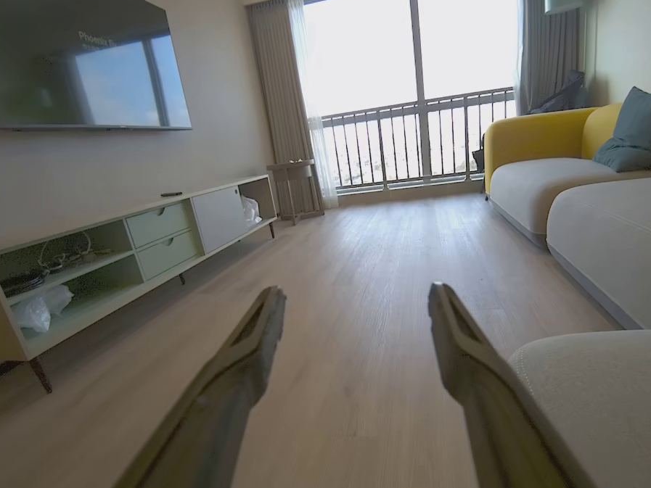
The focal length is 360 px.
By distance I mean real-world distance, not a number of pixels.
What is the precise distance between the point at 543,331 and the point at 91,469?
4.049 feet

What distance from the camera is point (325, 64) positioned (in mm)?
3498

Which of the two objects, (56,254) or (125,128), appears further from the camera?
(125,128)

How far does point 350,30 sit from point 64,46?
98.41 inches

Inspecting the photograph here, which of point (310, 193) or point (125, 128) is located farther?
point (310, 193)

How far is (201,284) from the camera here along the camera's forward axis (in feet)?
6.581

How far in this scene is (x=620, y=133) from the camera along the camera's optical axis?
4.964ft

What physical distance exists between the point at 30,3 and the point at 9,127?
0.557 m

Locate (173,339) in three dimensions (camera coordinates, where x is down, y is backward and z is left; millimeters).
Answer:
(369, -1437, 580)

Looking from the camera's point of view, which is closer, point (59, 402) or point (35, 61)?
point (59, 402)

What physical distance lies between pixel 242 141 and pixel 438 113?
1833 millimetres

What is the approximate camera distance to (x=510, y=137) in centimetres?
233.8

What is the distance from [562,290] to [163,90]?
229.9 centimetres

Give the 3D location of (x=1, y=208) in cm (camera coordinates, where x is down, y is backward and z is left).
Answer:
(-13.5, -141.1, 121.9)

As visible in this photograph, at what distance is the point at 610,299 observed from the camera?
0.947m

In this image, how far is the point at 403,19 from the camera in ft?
10.476

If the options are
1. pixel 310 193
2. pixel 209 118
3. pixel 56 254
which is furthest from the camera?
pixel 310 193

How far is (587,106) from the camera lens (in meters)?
2.570

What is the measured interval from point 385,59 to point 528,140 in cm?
168.8

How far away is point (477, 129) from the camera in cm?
324.8

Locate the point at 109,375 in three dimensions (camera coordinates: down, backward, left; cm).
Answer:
(44.3, -125.8, 71.8)

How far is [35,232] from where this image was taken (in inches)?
53.49

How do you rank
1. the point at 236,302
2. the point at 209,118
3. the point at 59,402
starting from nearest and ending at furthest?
1. the point at 59,402
2. the point at 236,302
3. the point at 209,118
